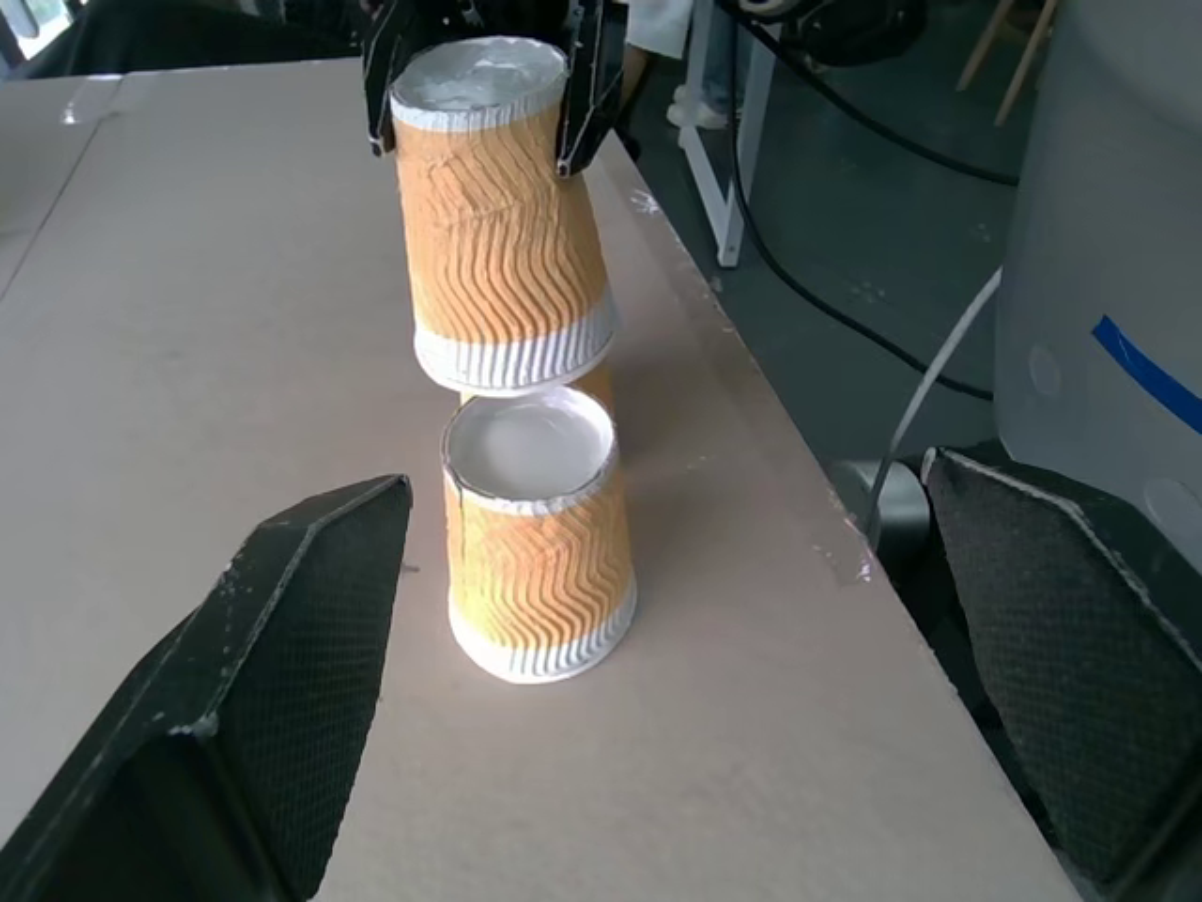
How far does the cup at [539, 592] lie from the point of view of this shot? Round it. Roughly 23cm
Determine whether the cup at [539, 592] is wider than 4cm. Yes
